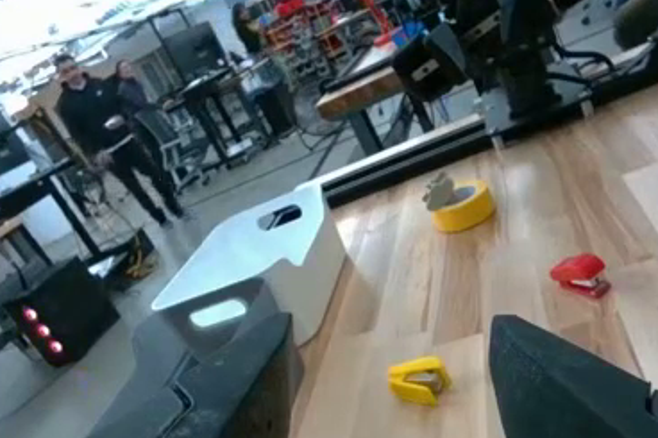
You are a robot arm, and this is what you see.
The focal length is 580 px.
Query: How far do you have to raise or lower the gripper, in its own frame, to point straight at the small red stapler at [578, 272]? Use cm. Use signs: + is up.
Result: -9.5
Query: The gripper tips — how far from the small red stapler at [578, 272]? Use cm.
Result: 32.5
